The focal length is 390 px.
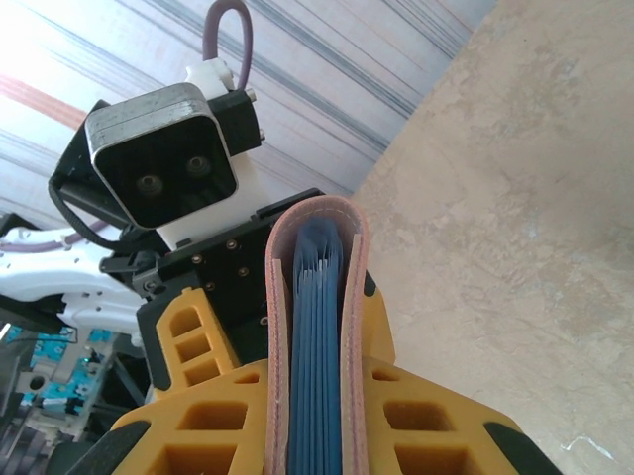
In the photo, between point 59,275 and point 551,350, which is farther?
point 59,275

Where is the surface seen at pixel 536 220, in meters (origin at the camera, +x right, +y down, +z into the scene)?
(0.198, -0.013, 0.346)

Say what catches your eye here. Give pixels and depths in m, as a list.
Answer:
- card holder [280, 297]: 0.076 m

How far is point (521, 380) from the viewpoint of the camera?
29.9 cm

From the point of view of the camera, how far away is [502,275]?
0.352 metres

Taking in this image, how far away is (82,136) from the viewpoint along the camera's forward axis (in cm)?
18.8

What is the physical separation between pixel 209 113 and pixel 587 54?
16.03 inches

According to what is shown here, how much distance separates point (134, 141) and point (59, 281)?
0.289m

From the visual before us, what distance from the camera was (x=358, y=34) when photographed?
1.987 feet

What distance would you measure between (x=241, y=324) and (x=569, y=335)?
0.243m

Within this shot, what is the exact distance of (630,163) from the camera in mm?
296

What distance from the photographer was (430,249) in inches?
17.76

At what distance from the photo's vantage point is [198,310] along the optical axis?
141mm

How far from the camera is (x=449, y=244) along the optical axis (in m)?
0.427

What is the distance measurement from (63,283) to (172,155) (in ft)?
0.938

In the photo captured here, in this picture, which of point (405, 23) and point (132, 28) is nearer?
point (132, 28)

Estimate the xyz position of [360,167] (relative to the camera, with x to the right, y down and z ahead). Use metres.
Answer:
(0.085, -0.126, 0.727)

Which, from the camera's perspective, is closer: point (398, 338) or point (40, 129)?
point (398, 338)
